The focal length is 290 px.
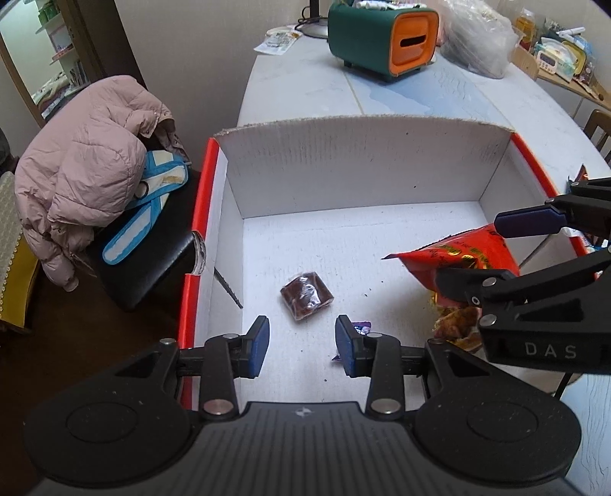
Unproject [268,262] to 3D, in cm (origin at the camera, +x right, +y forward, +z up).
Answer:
(-3.1, 26.2, -0.8)

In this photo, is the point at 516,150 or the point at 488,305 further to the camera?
the point at 516,150

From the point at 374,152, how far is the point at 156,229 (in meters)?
0.624

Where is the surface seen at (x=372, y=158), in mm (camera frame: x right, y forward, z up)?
(62, 236, 84)

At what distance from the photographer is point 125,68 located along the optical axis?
159.5cm

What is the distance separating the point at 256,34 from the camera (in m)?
0.714

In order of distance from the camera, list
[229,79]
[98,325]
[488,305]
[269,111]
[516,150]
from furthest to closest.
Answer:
[98,325] → [229,79] → [269,111] → [516,150] → [488,305]

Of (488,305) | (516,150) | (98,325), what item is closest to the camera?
(488,305)

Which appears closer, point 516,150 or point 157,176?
point 516,150

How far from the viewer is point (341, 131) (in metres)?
0.212

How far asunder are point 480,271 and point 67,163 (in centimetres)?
81.1

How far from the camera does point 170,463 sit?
0.131 ft

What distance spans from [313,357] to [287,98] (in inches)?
15.25

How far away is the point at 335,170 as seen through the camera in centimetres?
24.5

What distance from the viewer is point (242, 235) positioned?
0.896 feet

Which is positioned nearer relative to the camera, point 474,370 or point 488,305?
point 474,370

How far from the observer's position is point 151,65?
0.747 meters

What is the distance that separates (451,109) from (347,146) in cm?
30.8

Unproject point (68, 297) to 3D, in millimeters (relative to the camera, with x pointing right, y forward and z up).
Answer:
(-1138, 1033, -212)

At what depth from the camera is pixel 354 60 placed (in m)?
0.420

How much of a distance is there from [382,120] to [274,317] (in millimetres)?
184

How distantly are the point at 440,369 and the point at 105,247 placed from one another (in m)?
0.798

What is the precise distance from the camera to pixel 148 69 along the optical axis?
2.483 ft
